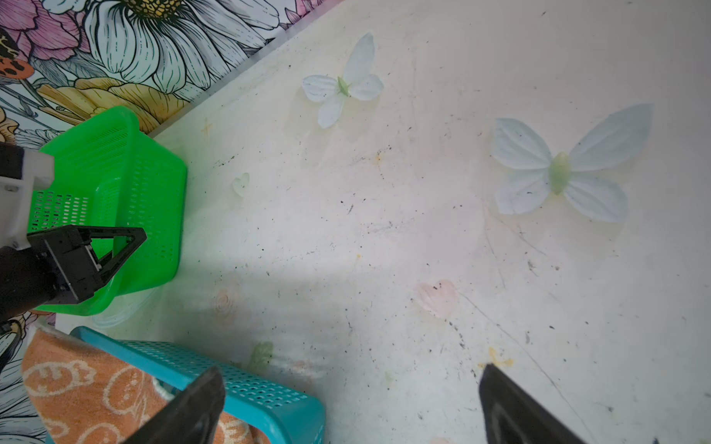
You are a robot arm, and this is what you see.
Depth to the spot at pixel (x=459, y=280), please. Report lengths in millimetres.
232
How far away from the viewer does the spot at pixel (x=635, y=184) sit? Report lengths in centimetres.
19.5
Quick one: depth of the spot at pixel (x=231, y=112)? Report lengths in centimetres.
40.7
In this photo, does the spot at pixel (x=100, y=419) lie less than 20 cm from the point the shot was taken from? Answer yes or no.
no
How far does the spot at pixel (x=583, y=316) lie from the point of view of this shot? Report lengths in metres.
0.194
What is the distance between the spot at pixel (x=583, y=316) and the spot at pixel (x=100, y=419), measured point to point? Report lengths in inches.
19.3
